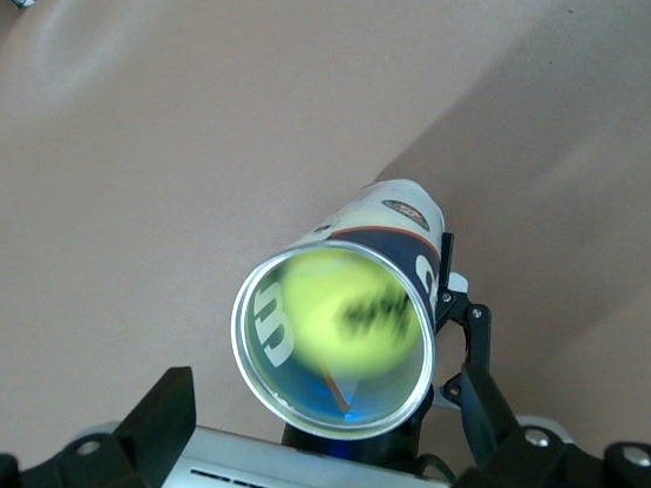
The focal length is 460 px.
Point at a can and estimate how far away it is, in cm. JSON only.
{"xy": [336, 387], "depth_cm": 16.5}
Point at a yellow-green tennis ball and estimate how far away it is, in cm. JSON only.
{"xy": [352, 316], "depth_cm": 16.4}
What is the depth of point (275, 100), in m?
0.348
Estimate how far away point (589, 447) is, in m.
0.361
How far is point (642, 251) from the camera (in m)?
0.328
